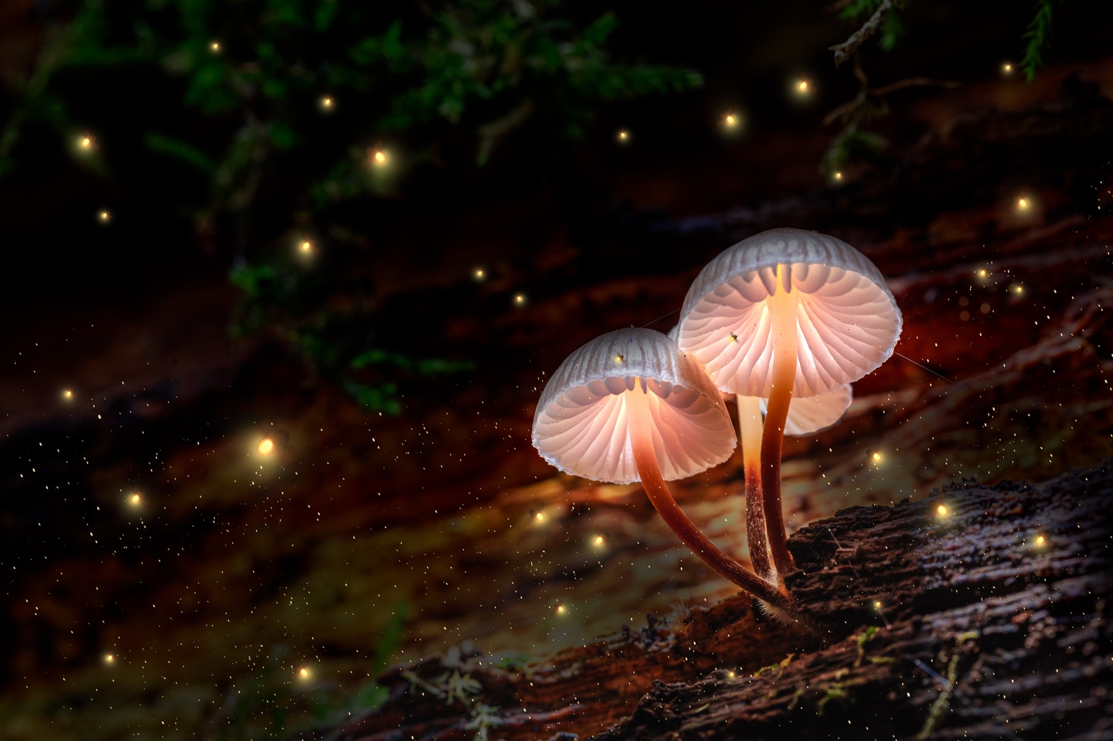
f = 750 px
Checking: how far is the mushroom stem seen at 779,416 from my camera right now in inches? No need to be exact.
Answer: 3
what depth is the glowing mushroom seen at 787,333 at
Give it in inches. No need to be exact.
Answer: 3
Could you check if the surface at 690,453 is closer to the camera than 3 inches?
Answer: No
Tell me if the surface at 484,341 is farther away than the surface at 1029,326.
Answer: Yes
